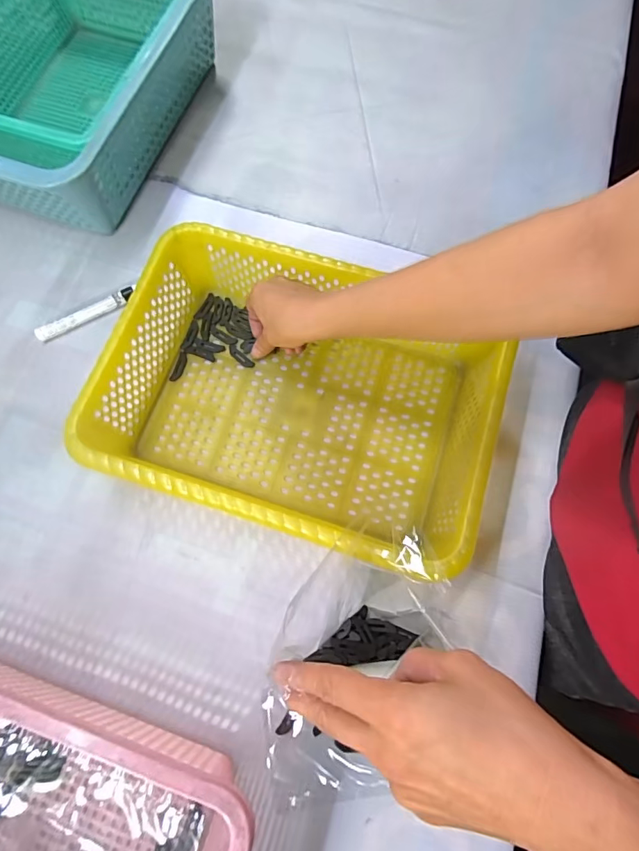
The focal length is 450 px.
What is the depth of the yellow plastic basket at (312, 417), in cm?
43.2
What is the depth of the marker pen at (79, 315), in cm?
50.2
